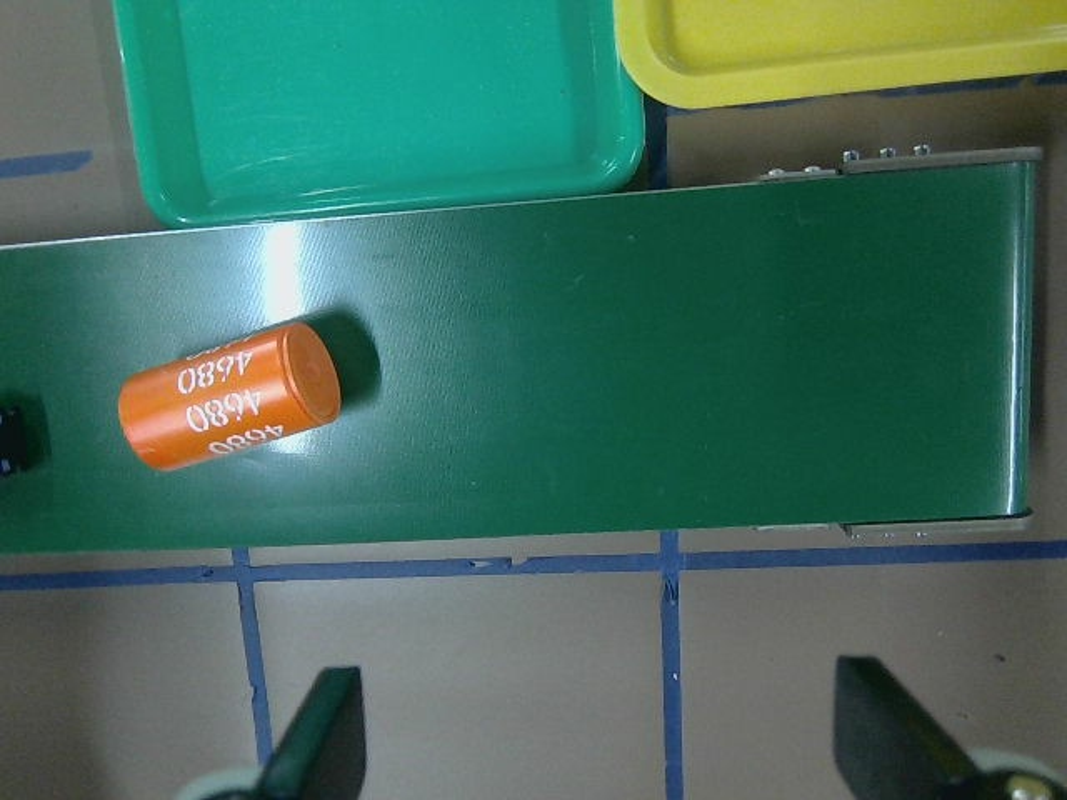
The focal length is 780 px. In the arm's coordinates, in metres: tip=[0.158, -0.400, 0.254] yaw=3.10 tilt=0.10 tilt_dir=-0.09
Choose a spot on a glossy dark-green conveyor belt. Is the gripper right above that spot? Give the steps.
Glossy dark-green conveyor belt: pixel (787, 350)
Going straight down, the gripper lands at: (605, 483)
Gap right in the image ~ 0.079 m
Gap up in the image ~ 0.058 m
Image right, in the arm's axes = (cos(yaw), sin(yaw)) = (cos(3.10), sin(3.10)) = (-0.999, 0.042)
Image up, in the arm's axes = (-sin(yaw), cos(yaw)) = (-0.042, -0.999)
Move = gap right * image right + gap up * image up = 0.079 * (-0.999, 0.042) + 0.058 * (-0.042, -0.999) = (-0.081, -0.055) m
Target = tip + move = (0.158, -0.400) + (-0.081, -0.055) = (0.077, -0.455) m
Distance to move = sqrt((-0.081)**2 + (-0.055)**2) = 0.098 m
Lined up (within 0.02 m)? 0.098 >= 0.02, so no
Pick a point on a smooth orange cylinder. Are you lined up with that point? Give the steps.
Smooth orange cylinder: pixel (264, 387)
Going straight down, the gripper lands at: (605, 483)
Gap right in the image ~ -0.139 m
Gap up in the image ~ 0.048 m
Image right, in the arm's axes = (cos(yaw), sin(yaw)) = (cos(3.10), sin(3.10)) = (-0.999, 0.042)
Image up, in the arm's axes = (-sin(yaw), cos(yaw)) = (-0.042, -0.999)
Move = gap right * image right + gap up * image up = -0.139 * (-0.999, 0.042) + 0.048 * (-0.042, -0.999) = (0.137, -0.054) m
Target = tip + move = (0.158, -0.400) + (0.137, -0.054) = (0.295, -0.454) m
Distance to move = sqrt(0.137**2 + (-0.054)**2) = 0.147 m
Lined up (within 0.02 m)? 0.147 >= 0.02, so no
